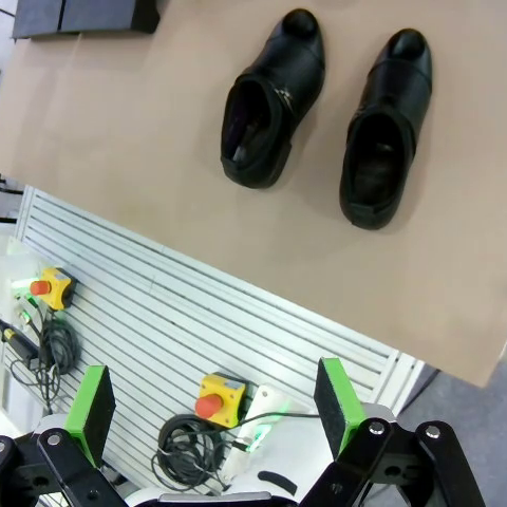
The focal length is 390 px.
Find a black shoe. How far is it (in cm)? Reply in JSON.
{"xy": [275, 92], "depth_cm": 41.6}
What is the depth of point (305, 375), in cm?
62.9
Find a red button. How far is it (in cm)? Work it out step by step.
Pixel: (209, 406)
Edge pixels: (195, 412), (221, 399)
Apparent size = sqrt((221 - 195)^2 + (412 - 399)^2) = 29 px
Real size: about 4.9 cm
Depth = focal length * real size / apparent size = 390 * 4.9 / 29 = 65.9 cm
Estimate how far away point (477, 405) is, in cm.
106.0
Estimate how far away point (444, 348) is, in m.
0.408
